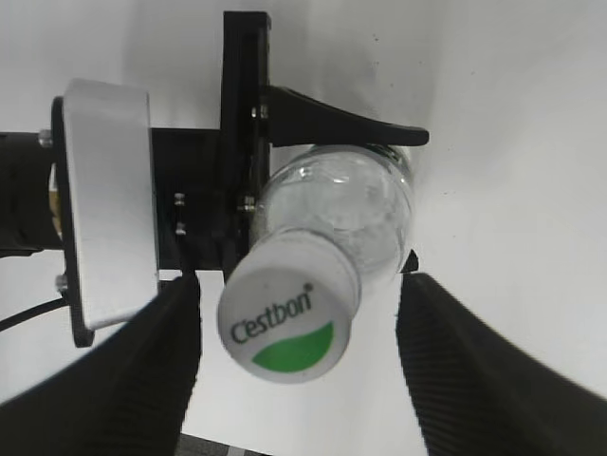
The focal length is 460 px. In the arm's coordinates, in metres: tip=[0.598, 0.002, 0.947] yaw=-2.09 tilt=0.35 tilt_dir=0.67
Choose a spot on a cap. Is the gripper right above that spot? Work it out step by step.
Cap: pixel (289, 312)
Spot straight below the gripper: (301, 309)
Error right in the picture ≈ 0.004 m
Error up in the picture ≈ 0.011 m
Picture right, in the arm's axes = (cos(yaw), sin(yaw)) = (cos(-2.09), sin(-2.09)) = (-0.496, -0.868)
Picture up, in the arm's axes = (-sin(yaw), cos(yaw)) = (0.868, -0.496)
Move = error right × picture right + error up × picture up = 0.004 × (-0.496, -0.868) + 0.011 × (0.868, -0.496) = (0.008, -0.009) m
Target = tip + move = (0.598, 0.002) + (0.008, -0.009) = (0.606, -0.007) m
Length of the move = √(0.008² + (-0.009)²) = 0.012 m
Lined up (within 0.02 m)? 0.012 < 0.02, so yes
